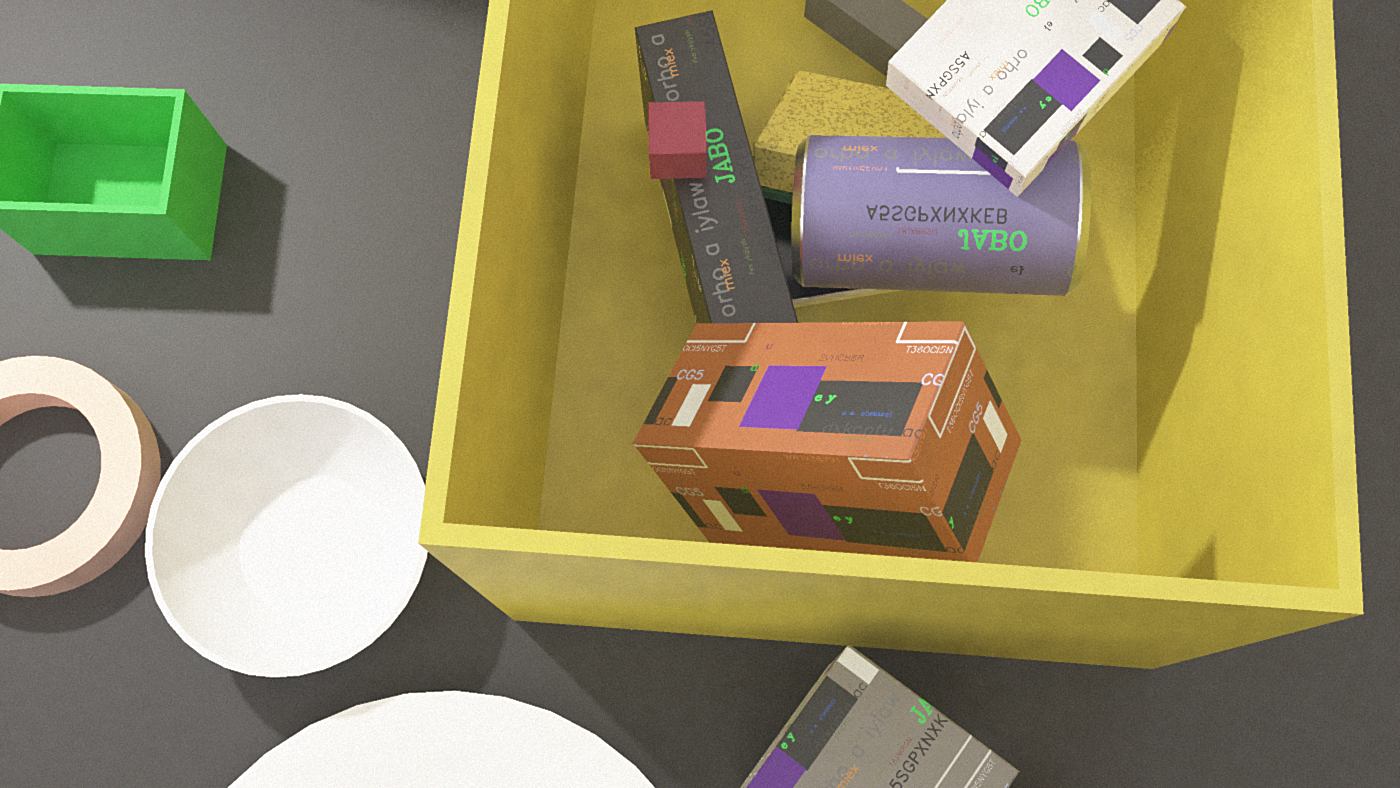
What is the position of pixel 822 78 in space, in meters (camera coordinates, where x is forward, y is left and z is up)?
(0.695, -0.061, 0.158)

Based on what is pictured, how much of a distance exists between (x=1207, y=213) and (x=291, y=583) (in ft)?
1.47

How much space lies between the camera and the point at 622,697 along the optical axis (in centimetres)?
64.9

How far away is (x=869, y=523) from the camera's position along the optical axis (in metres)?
0.51

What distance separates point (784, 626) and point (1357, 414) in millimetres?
311

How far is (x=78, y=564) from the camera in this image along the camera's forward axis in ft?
2.11

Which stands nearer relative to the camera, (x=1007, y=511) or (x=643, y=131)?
(x=1007, y=511)

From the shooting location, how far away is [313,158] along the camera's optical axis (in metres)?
0.72

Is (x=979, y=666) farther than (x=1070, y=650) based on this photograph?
Yes

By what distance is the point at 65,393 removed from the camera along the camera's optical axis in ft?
2.19

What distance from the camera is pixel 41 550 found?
2.120ft

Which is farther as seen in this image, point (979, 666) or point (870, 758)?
point (979, 666)

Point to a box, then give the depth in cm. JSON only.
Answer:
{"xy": [730, 190], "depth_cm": 61.2}

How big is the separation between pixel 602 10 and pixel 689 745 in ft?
1.26

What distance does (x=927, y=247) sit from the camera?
1.896 ft

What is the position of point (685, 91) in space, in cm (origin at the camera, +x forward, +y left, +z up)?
(62.5, 0.7, 13.6)

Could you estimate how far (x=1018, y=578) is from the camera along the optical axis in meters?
0.44

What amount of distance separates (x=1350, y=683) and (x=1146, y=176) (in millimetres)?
259
